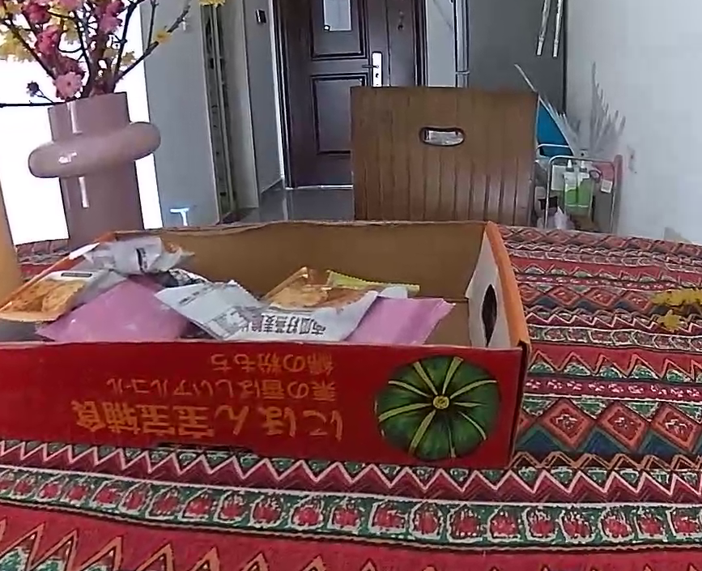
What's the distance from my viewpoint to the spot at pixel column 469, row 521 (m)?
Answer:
0.25 meters
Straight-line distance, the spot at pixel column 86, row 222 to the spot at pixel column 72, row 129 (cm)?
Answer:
11 centimeters
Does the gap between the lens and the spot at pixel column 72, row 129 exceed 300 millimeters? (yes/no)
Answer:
yes
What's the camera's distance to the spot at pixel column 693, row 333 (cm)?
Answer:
44 centimeters
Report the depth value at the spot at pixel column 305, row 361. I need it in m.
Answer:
0.27 meters
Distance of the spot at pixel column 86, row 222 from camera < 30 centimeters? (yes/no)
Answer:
no
